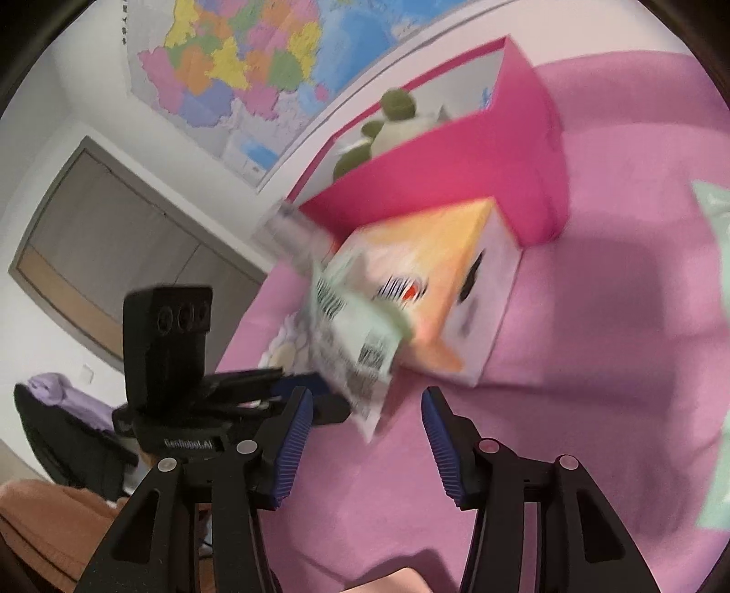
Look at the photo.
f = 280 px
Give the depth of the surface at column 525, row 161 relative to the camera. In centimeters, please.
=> 9.8 centimeters
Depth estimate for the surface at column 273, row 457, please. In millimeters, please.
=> 73 millimeters
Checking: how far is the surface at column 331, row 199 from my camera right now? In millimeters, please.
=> 196 millimeters
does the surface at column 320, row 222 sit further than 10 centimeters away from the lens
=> Yep
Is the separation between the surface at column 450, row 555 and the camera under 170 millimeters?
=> Yep
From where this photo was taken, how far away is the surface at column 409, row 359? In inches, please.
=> 5.7 inches
